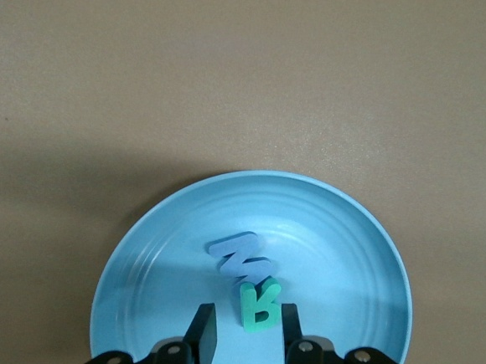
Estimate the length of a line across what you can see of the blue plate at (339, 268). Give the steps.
Real span ≈ 18.6 cm
Edge pixels: (98, 285), (408, 285)
Span in pixels = 408 - 98 = 310 px
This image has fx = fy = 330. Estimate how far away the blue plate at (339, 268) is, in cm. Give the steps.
Depth = focal length · real span / span in pixels = 330 · 18.6 / 310 = 19.8 cm
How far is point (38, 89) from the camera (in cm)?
18.8
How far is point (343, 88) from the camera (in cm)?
21.2
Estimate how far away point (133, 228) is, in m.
0.180
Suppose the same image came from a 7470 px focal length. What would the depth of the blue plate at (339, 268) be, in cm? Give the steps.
Depth = focal length · real span / span in pixels = 7470 · 18.6 / 310 = 448.2 cm
